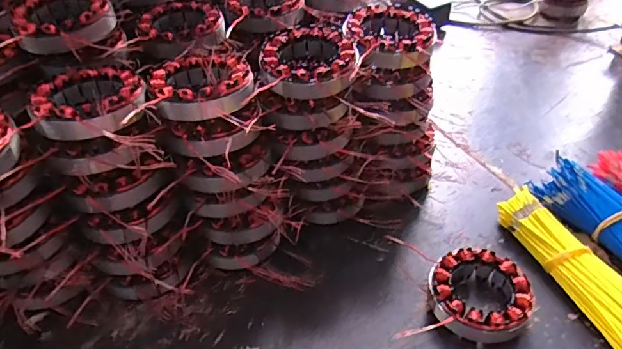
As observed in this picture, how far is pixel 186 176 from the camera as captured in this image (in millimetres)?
402

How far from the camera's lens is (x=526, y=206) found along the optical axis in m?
0.490

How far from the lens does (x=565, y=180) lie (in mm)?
509

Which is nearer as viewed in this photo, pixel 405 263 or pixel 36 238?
pixel 36 238

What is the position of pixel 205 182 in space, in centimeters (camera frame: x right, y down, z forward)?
(-8.9, 0.7, 40.1)

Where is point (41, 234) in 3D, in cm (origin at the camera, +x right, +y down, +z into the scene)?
(-21.9, 4.9, 38.7)

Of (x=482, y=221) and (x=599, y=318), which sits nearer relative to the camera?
(x=599, y=318)

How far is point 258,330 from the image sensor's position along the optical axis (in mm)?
418

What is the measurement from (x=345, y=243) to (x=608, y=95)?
1.689ft

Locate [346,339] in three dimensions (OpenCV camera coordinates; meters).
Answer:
(0.031, 0.142, 0.411)

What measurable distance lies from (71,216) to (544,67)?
2.475 ft

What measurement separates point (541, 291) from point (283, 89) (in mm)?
307

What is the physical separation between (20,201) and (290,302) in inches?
9.34

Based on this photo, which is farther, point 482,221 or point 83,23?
point 482,221

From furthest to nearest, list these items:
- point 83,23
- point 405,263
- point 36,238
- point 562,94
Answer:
point 562,94 → point 405,263 → point 83,23 → point 36,238

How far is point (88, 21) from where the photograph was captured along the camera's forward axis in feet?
1.389

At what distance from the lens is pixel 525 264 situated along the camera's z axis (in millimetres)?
475

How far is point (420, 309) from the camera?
43.2 cm

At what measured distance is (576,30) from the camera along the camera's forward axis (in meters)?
0.916

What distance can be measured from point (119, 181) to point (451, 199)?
0.354m

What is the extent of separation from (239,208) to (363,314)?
0.148 m

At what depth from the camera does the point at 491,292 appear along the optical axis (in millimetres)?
447

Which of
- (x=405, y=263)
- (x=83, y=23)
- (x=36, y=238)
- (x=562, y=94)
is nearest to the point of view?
(x=36, y=238)
